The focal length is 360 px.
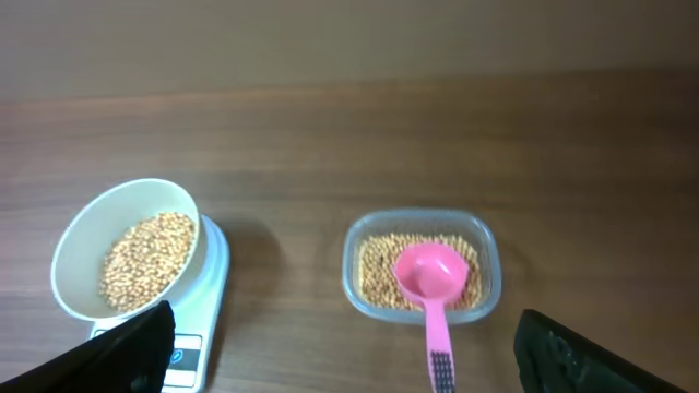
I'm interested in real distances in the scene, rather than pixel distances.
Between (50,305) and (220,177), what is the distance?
0.280 metres

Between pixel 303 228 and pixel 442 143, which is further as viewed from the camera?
pixel 442 143

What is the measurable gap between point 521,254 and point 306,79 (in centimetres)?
43.8

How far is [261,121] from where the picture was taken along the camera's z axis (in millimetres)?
598

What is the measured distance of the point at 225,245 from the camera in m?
0.466

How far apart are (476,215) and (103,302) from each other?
0.467 metres

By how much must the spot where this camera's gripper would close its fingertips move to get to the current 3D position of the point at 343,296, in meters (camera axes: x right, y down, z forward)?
(-0.003, 0.089, 0.340)

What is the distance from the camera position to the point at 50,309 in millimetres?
471

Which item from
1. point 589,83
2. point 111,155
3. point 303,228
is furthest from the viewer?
point 111,155

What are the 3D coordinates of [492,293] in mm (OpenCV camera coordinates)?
(144, 96, 347)

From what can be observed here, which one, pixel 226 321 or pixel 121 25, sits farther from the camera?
pixel 121 25

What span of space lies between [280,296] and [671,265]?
0.465m

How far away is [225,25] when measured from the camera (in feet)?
1.754

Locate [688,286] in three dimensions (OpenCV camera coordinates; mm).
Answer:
(385, 102, 395)

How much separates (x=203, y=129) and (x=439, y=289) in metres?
0.466

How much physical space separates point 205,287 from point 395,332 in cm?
23.4

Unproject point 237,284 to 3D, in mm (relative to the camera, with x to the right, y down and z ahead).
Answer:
(-140, 115, 458)

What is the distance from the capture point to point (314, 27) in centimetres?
53.1

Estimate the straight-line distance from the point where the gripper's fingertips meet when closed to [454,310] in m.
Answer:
0.280

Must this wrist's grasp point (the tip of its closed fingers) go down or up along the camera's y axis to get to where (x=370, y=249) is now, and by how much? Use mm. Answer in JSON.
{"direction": "down", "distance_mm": 29}

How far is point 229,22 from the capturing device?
0.531 metres

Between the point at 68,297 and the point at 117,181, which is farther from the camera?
the point at 117,181

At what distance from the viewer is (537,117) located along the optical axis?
0.538 meters

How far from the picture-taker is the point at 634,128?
508mm

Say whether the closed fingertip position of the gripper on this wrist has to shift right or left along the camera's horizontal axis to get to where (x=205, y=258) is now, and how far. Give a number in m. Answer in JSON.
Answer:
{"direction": "left", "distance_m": 0.167}

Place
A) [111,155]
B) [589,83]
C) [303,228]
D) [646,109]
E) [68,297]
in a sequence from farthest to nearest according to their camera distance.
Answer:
[111,155] > [589,83] > [646,109] > [303,228] > [68,297]

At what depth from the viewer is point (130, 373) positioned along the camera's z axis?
0.077 metres
